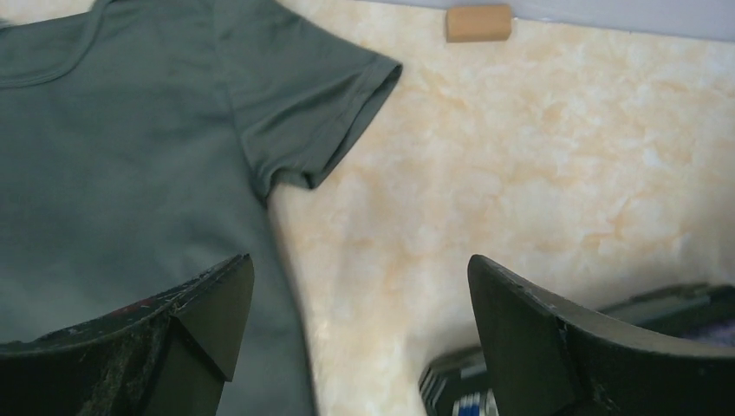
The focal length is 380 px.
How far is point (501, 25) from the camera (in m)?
0.299
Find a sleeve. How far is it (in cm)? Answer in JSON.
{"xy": [303, 113], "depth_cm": 30.3}
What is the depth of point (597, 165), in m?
0.288
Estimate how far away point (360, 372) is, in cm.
27.5
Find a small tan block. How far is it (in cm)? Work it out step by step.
Position in the image: (478, 22)
Endpoints: (445, 25), (511, 22)
Span in the image = √((511 − 445)² + (25 − 22)²) = 66 px
Physical span ≈ 5.2 cm
Depth = focal length × physical span / span in the image = 380 × 5.2 / 66 = 29.9 cm
